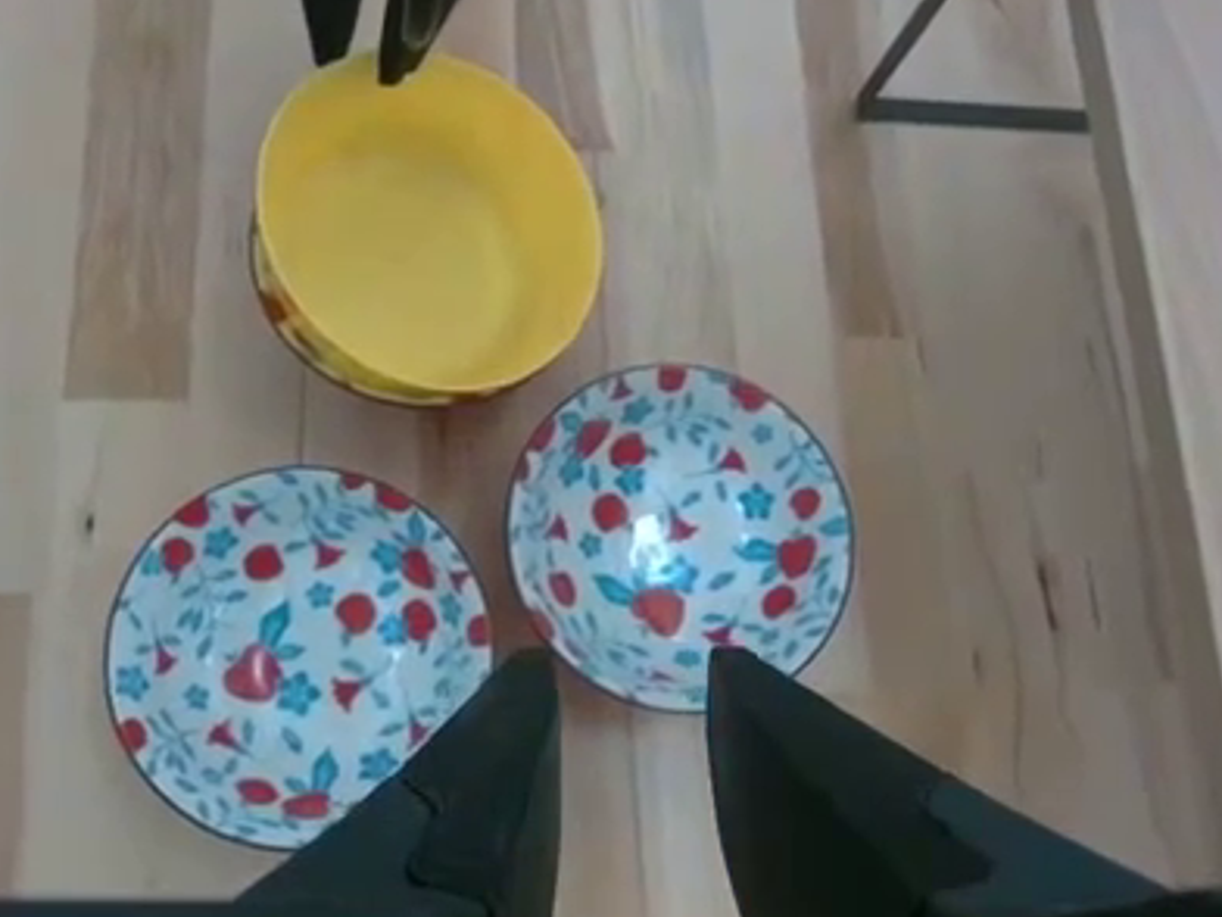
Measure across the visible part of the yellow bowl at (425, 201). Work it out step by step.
True size ≈ 11.5 cm
Opposite edges: (261, 232), (597, 219)
Apparent size = sqrt((597 - 261)^2 + (232 - 219)^2) = 336 px
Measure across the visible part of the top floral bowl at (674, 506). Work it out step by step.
True size ≈ 11.9 cm
Opposite edges: (679, 366), (679, 709)
Apparent size = 709 - 366 = 343 px
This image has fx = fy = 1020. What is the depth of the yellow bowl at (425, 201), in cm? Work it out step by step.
Depth = focal length * true size / apparent size = 1020 * 11.5 / 336 = 34.9 cm
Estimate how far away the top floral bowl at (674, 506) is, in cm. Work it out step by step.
Depth = focal length * true size / apparent size = 1020 * 11.9 / 343 = 35.4 cm
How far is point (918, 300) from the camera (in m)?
0.44
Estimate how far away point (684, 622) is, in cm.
37.8
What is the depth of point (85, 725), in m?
0.35
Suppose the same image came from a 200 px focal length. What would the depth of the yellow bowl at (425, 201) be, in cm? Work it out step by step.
Depth = focal length * true size / apparent size = 200 * 11.5 / 336 = 6.8 cm
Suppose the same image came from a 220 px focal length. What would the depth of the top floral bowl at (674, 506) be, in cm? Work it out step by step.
Depth = focal length * true size / apparent size = 220 * 11.9 / 343 = 7.6 cm
